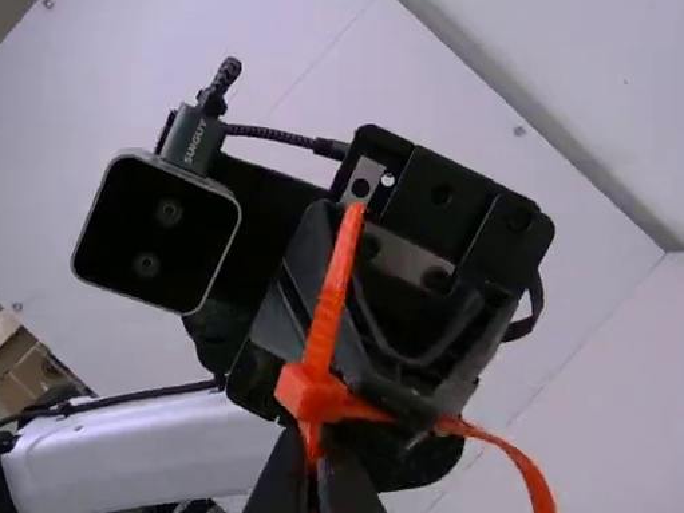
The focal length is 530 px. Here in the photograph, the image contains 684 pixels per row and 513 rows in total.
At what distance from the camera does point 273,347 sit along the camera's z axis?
0.14 m

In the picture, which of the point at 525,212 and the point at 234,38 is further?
the point at 234,38

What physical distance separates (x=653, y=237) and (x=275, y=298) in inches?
33.61

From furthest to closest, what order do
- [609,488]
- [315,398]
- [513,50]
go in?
[513,50] → [609,488] → [315,398]

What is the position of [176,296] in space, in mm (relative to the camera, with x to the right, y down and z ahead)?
(-50, 12, 157)

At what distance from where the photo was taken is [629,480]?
557 mm

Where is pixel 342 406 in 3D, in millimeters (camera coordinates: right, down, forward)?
(0, 24, 82)

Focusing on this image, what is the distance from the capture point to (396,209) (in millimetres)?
155

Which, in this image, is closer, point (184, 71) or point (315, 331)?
point (315, 331)

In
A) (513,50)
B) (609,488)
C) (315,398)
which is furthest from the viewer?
(513,50)

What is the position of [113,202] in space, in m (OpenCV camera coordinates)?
(-0.065, -0.015, 0.147)

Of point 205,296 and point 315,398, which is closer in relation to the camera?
point 315,398

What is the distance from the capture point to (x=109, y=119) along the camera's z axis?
0.79 m

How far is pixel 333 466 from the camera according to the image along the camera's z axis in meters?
0.07

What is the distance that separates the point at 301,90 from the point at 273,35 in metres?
0.09

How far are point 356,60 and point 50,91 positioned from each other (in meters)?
0.47

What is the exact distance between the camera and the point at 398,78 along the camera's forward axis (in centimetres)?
80.8

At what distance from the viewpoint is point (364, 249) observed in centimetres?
14.4

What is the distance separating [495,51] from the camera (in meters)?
0.81

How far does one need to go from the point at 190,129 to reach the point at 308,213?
0.04 m

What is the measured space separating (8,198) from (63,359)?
0.26 m

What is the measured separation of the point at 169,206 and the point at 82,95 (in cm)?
75.6

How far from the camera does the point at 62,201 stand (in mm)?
787
